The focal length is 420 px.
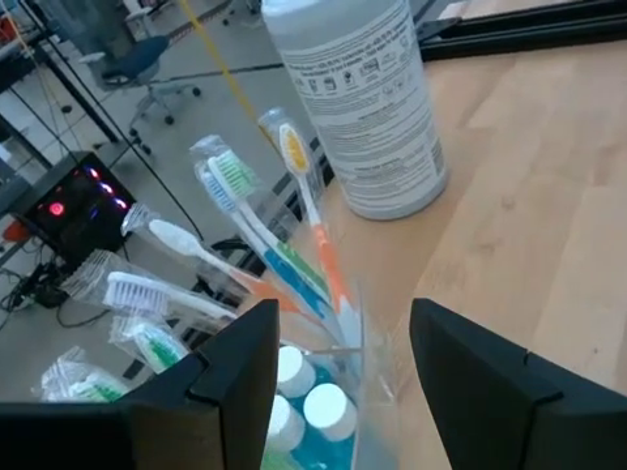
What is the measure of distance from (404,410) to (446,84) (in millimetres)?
418

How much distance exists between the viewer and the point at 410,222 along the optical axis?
40.2cm

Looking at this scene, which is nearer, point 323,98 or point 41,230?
point 323,98

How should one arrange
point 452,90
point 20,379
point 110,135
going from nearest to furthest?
1. point 452,90
2. point 20,379
3. point 110,135

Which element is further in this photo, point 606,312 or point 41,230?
point 41,230

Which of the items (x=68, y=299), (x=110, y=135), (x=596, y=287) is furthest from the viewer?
(x=110, y=135)

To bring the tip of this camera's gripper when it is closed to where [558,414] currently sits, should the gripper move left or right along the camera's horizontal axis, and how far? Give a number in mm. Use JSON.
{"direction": "right", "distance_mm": 24}

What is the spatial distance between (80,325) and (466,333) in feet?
7.458

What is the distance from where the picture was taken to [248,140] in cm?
254.0

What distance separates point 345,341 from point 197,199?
2.169 meters

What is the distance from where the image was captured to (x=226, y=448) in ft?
0.202

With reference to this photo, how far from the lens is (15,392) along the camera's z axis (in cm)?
185.4

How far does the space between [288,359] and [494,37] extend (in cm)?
51.0

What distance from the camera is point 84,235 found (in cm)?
219.9

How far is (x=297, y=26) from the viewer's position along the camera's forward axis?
29.4 cm

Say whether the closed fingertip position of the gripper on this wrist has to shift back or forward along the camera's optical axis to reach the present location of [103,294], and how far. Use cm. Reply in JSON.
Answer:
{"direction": "forward", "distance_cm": 9.2}

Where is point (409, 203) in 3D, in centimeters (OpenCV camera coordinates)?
(8.9, -3.0, 39.5)

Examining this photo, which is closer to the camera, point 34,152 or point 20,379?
point 20,379

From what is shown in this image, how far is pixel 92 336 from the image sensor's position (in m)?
1.903

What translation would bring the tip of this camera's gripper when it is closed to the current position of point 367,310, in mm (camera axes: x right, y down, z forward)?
(37, 43, 245)

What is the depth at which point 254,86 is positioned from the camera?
313.1 centimetres

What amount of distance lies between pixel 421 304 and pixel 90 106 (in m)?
3.388

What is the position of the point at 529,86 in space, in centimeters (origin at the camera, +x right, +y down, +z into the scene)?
(23.9, -16.5, 47.3)

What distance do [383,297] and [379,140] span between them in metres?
0.130

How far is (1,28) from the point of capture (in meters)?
2.432

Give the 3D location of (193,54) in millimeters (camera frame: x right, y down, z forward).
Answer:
(-1195, -1805, 4190)

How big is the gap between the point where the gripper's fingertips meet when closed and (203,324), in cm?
13.7
